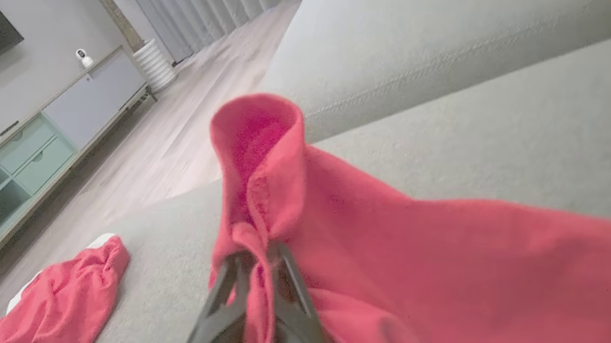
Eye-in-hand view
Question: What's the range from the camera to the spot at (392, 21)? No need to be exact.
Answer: ~62 cm.

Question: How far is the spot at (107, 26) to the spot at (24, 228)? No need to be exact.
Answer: ~201 cm.

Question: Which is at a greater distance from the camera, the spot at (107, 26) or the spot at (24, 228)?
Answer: The spot at (107, 26).

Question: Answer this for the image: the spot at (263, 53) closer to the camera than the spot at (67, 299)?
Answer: No.

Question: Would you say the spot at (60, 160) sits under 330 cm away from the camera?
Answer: Yes.

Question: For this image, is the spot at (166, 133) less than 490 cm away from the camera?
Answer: Yes.

